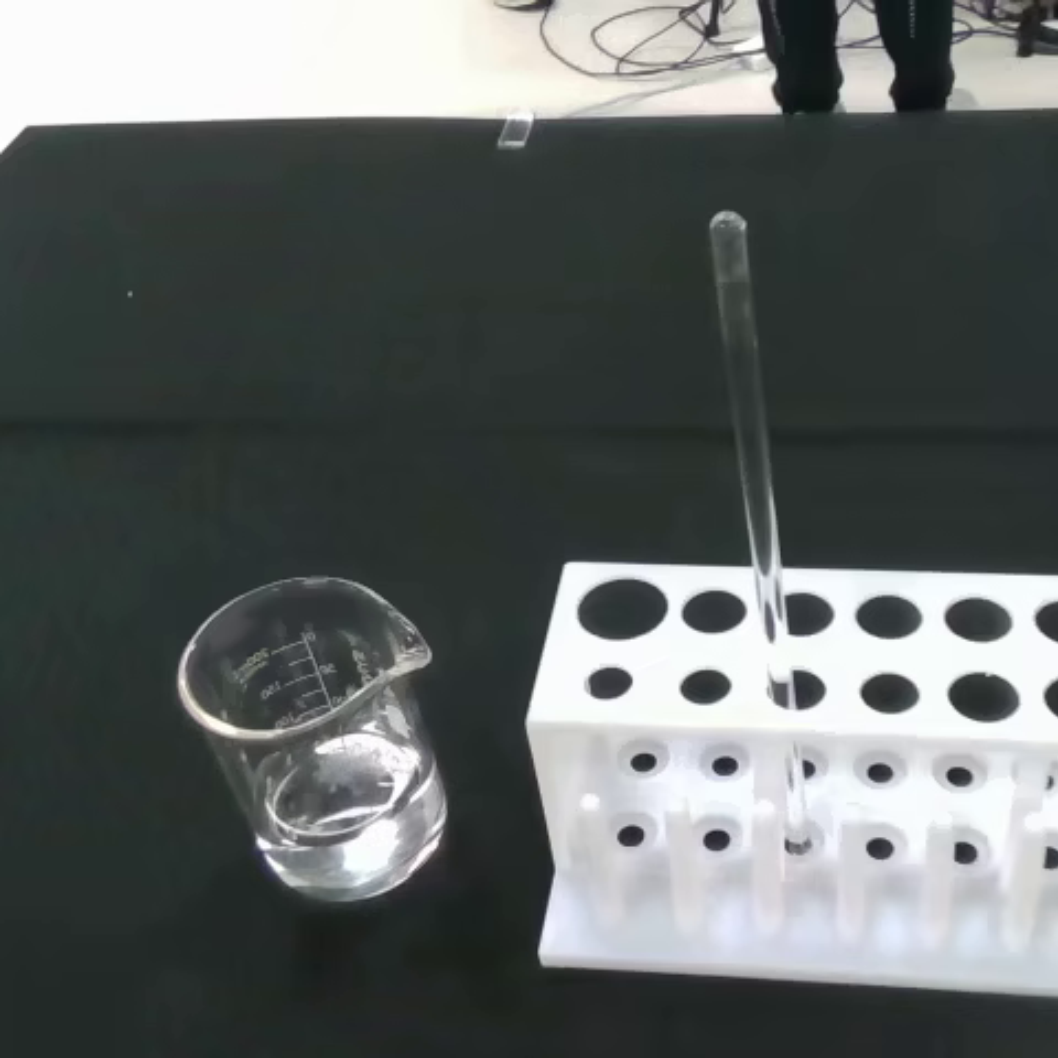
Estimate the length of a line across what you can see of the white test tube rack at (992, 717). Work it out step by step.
Real size ~ 13.1 cm
Edges: (900, 984), (922, 574)
Size in pixels = sqrt((922 - 900)**2 + (984 - 574)**2) = 411 px
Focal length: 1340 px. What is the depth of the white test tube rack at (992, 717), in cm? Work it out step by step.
Distance from the camera = focal length * real size / size in pixels = 1340 * 13.1 / 411 = 42.7 cm
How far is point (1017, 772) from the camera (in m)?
0.40
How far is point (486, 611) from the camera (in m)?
0.57
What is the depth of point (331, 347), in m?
0.72
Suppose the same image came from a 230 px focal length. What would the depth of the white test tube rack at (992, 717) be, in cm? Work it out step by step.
Distance from the camera = focal length * real size / size in pixels = 230 * 13.1 / 411 = 7.3 cm
